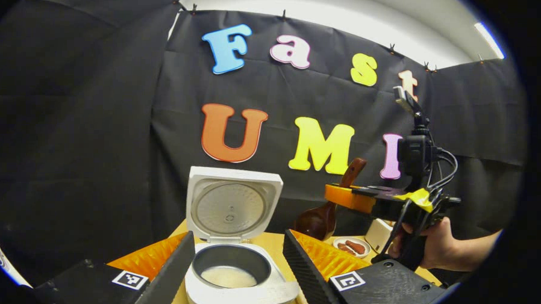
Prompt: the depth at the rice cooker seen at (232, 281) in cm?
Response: 41.6 cm

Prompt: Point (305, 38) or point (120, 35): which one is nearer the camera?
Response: Point (120, 35)

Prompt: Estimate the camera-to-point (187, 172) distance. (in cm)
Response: 87.7 cm

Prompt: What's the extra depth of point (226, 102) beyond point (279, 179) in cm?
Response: 42.2 cm

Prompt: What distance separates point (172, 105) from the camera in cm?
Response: 83.6 cm

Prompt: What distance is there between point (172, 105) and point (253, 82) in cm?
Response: 43.2 cm

